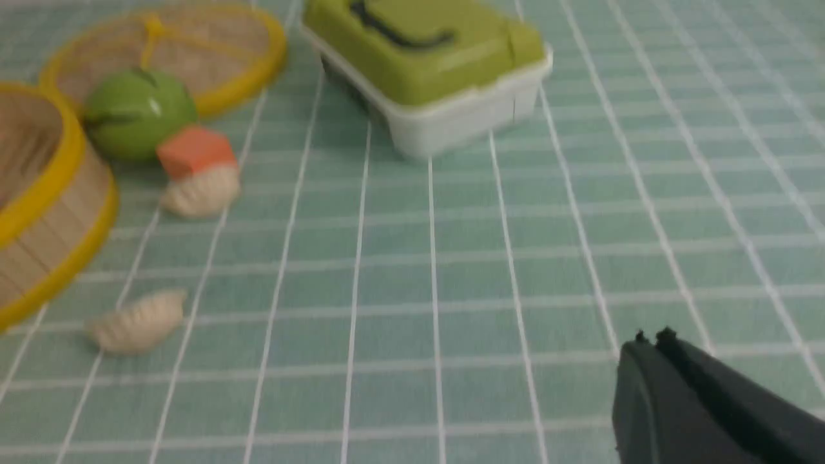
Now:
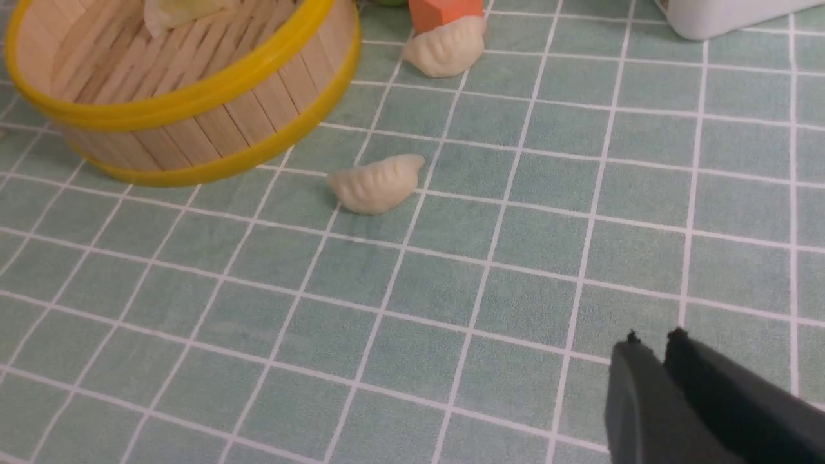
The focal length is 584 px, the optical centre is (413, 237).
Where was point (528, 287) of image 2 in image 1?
[303, 386]
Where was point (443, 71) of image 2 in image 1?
[200, 212]
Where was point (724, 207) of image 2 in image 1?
[458, 283]
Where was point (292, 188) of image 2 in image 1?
[48, 344]
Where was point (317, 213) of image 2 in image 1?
[78, 363]
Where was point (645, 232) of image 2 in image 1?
[400, 316]
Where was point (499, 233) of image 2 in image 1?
[270, 344]
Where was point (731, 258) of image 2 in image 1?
[470, 322]
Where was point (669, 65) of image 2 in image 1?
[400, 181]
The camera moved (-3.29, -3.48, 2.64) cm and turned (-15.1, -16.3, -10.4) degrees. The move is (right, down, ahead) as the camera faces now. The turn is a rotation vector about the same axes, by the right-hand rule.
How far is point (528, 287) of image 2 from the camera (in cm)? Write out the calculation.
Same point in image 1: (303, 386)
Lens distortion: small
With the camera's turn undone = (303, 386) rotated by (15.1, 16.3, 10.4) degrees = (461, 221)
Disparity in x = 461 − 528 = -67 px
Pixels from centre = 461 − 413 = 48 px
Depth = (focal length × move right − pixels from centre × move ahead) / disparity = (584 × (-3.29) − 48 × 2.64) / (-67) = (-1921.36 − 126.72) / (-67) = -2048.08 / (-67) = 30.6 cm
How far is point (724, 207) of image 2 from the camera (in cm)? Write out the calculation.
Same point in image 1: (458, 283)
Lens distortion: small
With the camera's turn undone = (458, 283) rotated by (15.1, 16.3, 10.4) degrees = (640, 150)
Disparity in x = 640 − 724 = -84 px
Pixels from centre = 640 − 413 = 227 px
Depth = (focal length × move right − pixels from centre × move ahead) / disparity = (584 × (-3.29) − 227 × 2.64) / (-84) = (-1921.36 − 599.28) / (-84) = -2520.64 / (-84) = 30.0 cm
